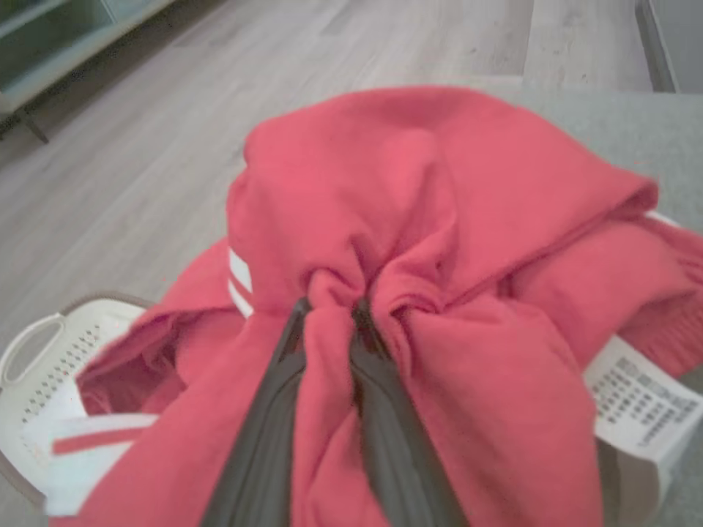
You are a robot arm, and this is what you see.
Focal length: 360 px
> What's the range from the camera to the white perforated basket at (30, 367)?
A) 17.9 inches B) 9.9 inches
A)
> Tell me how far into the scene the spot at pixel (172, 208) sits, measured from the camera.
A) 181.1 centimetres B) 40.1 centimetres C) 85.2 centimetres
C)
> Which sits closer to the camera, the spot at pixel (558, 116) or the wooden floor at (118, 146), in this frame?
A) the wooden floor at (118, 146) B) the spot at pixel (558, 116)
B)
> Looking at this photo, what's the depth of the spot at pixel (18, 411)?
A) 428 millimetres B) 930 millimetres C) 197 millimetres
A)
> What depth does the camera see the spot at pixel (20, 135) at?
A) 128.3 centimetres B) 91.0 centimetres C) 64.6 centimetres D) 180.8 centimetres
A)
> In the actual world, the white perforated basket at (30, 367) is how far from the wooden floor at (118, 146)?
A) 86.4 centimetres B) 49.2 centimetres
A)
